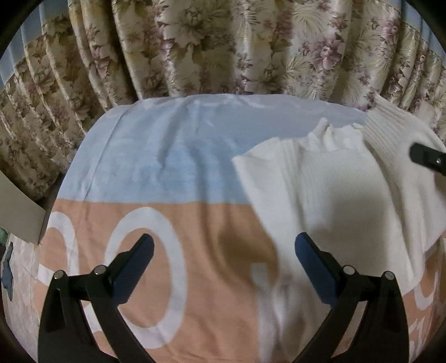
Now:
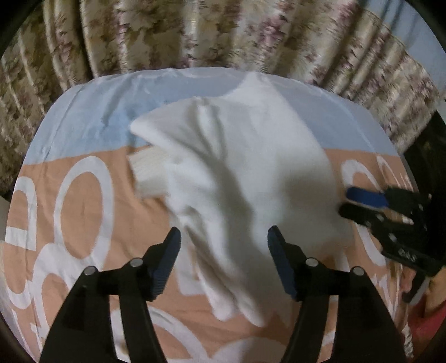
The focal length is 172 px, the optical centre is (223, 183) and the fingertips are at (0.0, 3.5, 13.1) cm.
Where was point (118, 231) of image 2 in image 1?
[192, 306]
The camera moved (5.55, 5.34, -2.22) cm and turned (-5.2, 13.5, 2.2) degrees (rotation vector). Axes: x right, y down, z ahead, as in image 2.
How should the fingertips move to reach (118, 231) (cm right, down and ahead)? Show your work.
Match in image 1: (192, 306)
Lens distortion: too large to triangulate
Estimated depth: about 15.0 cm
Right of the camera: about -10.9 cm
Down from the camera: about 5.1 cm
From the fingertips = (right, down, depth) - fingertips = (-10.9, 5.1, 15.0) - (0.0, 3.5, 13.1) = (-10.9, 1.6, 1.9) cm
Between the fingers? no
